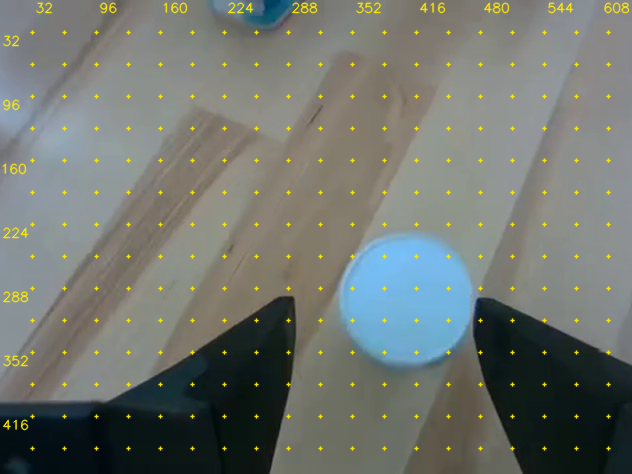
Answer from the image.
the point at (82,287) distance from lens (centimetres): 15.5
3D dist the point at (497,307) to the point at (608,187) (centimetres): 8.9
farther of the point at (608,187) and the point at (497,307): point at (608,187)
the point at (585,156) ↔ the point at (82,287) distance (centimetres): 18.8
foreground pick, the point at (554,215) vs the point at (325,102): point at (554,215)
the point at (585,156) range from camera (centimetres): 15.1
